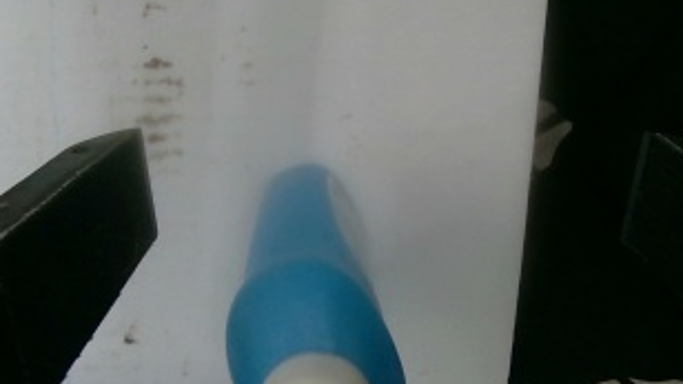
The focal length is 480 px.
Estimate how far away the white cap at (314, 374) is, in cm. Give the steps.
True size ~ 2.4 cm
Edge pixels: (271, 374), (360, 374)
Size in pixels = 360 - 271 = 89 px
Depth = focal length * true size / size in pixels = 480 * 2.4 / 89 = 12.9 cm
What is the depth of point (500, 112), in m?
0.304
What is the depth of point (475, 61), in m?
0.300
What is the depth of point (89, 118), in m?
0.292
